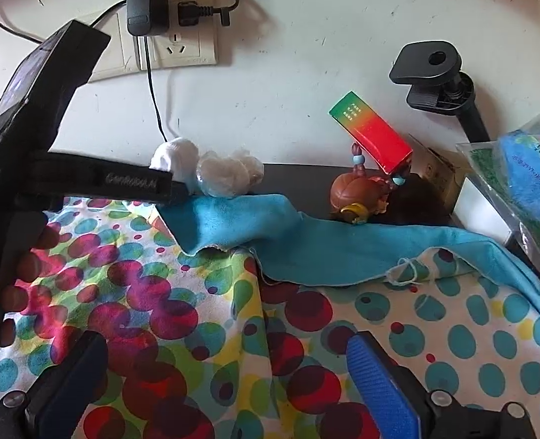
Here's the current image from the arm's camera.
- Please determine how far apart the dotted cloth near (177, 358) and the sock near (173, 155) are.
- As the crow flies, the dotted cloth near (177, 358) to the sock near (173, 155) is 14.8 cm.
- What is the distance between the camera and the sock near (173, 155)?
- The distance from the camera to the sock near (173, 155) comes out to 22.5 cm.
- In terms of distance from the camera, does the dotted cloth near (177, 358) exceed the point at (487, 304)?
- no
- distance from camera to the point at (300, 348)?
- The point at (300, 348) is at a depth of 16.1 cm.
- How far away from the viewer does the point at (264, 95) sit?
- The range from the camera to the point at (264, 95) is 32.1 cm.
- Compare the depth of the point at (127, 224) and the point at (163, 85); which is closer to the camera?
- Between the point at (127, 224) and the point at (163, 85), the one closer to the camera is the point at (127, 224).
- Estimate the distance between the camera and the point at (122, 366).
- The z-distance from the camera to the point at (122, 366) is 14.3 cm.
